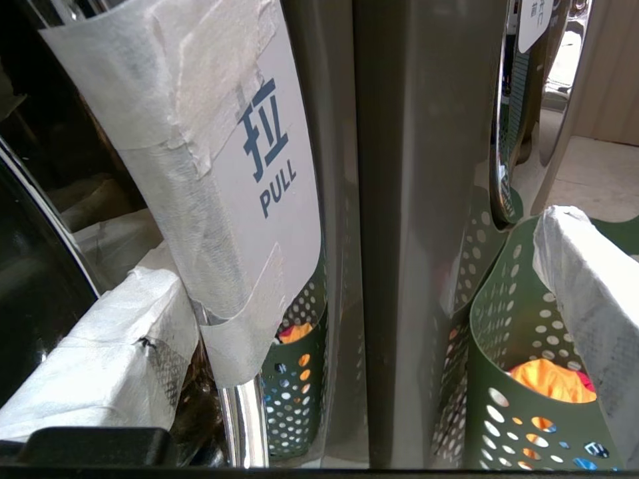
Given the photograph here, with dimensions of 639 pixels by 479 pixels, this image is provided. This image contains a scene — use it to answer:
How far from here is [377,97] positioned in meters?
0.217

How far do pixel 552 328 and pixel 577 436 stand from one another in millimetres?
282

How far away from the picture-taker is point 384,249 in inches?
10.71

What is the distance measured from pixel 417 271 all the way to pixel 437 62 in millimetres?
132

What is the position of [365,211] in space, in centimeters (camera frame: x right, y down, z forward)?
(2.7, -1.7, 25.5)

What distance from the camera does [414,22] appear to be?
199 millimetres

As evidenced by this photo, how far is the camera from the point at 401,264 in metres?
0.281

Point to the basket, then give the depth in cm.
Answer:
(512, 332), 57.7 cm

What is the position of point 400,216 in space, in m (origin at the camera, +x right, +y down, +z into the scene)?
(0.049, -0.014, 0.261)

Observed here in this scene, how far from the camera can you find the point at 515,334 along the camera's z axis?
576 millimetres

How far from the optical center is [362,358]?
31.9 centimetres

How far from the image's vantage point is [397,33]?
0.656 feet

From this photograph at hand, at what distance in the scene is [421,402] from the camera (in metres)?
0.373
